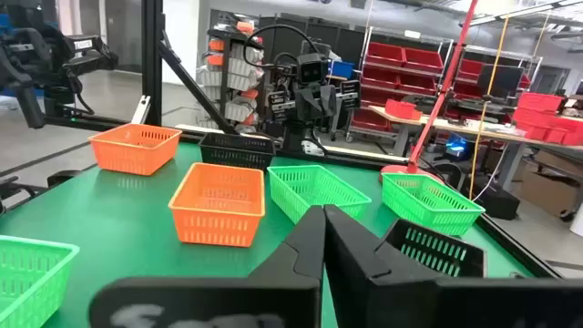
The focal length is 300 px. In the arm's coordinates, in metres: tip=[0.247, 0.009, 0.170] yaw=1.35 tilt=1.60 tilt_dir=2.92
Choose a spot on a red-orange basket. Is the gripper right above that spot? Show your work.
Red-orange basket: pixel (217, 201)
Going straight down, the gripper lands: below the picture
Offset right in the picture: about -0.103 m
Offset up in the picture: about 0.318 m
Picture right, in the arm's axes = (cos(yaw), sin(yaw)) = (cos(1.35), sin(1.35)) = (0.219, 0.976)
Picture up, in the arm's axes = (-sin(yaw), cos(yaw)) = (-0.976, 0.219)
Move = offset right * picture right + offset up * picture up = -0.103 * (0.219, 0.976) + 0.318 * (-0.976, 0.219) = (-0.333, -0.031) m
New position = tip + move = (0.247, 0.009) + (-0.333, -0.031) = (-0.086, -0.022) m
Distance to move = sqrt((-0.333)^2 + (-0.031)^2) = 0.334 m
Lined up (within 0.02 m)? 0.334 >= 0.02, so no
